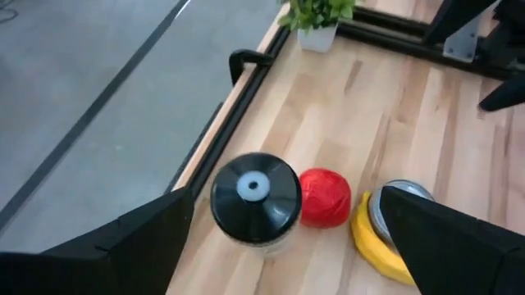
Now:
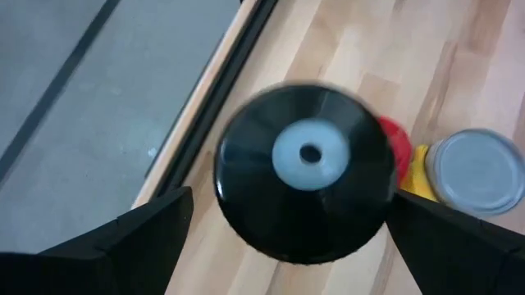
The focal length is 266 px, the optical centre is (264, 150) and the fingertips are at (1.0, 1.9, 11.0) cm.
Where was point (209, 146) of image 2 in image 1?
[205, 193]
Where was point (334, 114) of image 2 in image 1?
[267, 169]
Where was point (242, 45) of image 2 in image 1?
[231, 120]
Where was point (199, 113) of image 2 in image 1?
[198, 169]
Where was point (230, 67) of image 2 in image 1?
[222, 136]
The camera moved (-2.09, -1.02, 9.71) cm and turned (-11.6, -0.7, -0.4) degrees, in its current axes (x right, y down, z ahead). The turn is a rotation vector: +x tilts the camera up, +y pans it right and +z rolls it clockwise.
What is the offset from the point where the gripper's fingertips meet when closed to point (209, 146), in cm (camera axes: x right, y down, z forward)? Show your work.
Same point in image 1: (205, 193)
Lens distortion: small
Without the rotation = (205, 193) rotated by (11.6, 0.7, 0.4) degrees = (209, 138)
Parallax in y = 138 − 146 = -8 px, too small to triangulate
Estimated depth ≈ 31.4 cm
Right of the camera = (x − centre x) × depth / focal length = (209 − 264) × 31.4 / 266 = -6.5 cm
Down from the camera = (y − centre y) × depth / focal length = (146 − 150) × 31.4 / 266 = -0.5 cm
From the fingertips = (right, down, depth) − fingertips = (-6.5, -0.5, 31.4) − (1.0, 1.9, 11.0) = (-7.5, -2.4, 20.4) cm
Between the fingers? no
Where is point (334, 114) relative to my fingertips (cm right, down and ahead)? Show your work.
Same point in image 1: (267, 169)
Lens distortion: small
Without the rotation = (267, 169) rotated by (11.6, 0.7, 0.4) degrees = (270, 115)
Parallax in x = 270 − 334 = -64 px
Pixels from centre = 270 − 264 = 6 px
Depth = (focal length × move right − pixels from centre × move ahead) / parallax = (266 × (-2.09) − 6 × 9.71) / (-64) = (-555.94 − 58.26) / (-64) = -614.2 / (-64) = 9.6 cm
Right of the camera = (x − centre x) × depth / focal length = (334 − 264) × 9.6 / 266 = 2.5 cm
Down from the camera = (y − centre y) × depth / focal length = (114 − 150) × 9.6 / 266 = -1.3 cm
From the fingertips = (right, down, depth) − fingertips = (2.5, -1.3, 9.6) − (1.0, 1.9, 11.0) = (1.5, -3.2, -1.4) cm
Between the fingers? no
